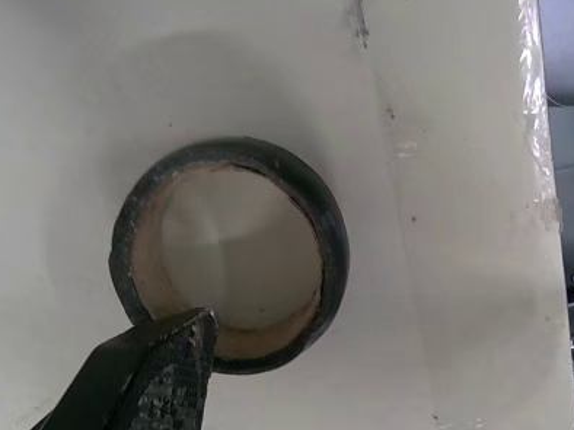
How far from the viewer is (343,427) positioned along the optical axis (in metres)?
0.122

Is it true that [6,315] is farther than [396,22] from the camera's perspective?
Yes

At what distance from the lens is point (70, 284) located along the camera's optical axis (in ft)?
0.393

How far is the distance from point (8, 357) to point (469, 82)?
0.110m

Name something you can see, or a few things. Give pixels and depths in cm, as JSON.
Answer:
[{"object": "black tape roll", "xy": [230, 252], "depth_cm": 11.2}]

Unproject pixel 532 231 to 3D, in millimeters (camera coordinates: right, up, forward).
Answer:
(47, -3, 106)

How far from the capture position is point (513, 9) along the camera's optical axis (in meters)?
0.098

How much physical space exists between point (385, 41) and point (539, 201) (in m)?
0.041

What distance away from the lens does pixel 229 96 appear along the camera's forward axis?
0.107 meters

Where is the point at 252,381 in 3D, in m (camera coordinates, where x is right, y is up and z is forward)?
(-0.007, -0.035, 0.120)

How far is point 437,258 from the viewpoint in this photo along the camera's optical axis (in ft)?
0.359

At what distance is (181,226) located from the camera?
0.112m

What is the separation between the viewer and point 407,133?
0.345 feet

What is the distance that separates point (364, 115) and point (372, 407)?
6.1 centimetres

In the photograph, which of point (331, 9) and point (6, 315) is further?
point (6, 315)

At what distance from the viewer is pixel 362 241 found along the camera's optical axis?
0.111m

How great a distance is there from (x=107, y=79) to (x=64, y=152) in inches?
0.63
